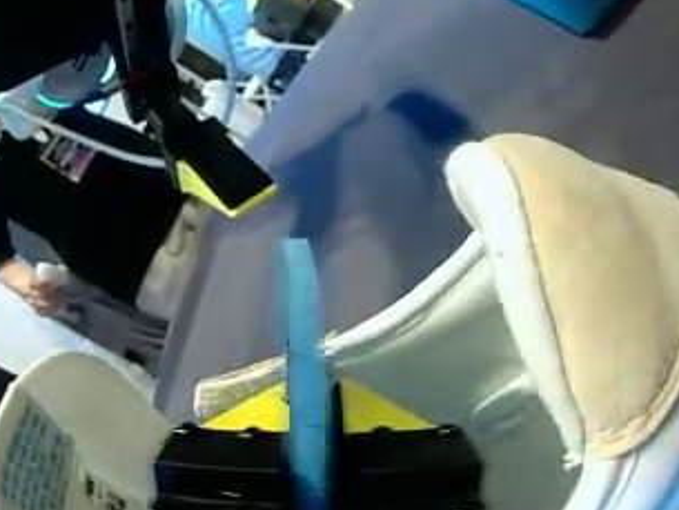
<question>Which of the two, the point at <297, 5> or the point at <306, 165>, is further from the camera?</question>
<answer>The point at <297, 5>.</answer>
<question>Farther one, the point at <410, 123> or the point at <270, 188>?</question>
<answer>The point at <410, 123>.</answer>
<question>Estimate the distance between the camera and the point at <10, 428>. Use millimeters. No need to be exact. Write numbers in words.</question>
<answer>Ninety millimetres.</answer>
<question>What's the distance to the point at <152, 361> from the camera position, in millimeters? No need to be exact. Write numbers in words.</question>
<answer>Three thousand eighty-five millimetres.</answer>
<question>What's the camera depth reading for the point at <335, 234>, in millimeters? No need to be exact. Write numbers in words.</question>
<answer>Three hundred eighty-one millimetres.</answer>
